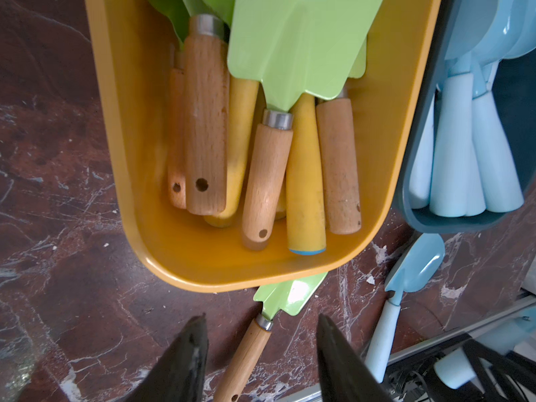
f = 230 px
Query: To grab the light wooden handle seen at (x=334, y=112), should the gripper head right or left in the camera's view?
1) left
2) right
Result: 2
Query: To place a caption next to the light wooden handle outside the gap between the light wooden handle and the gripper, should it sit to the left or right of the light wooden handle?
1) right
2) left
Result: 1
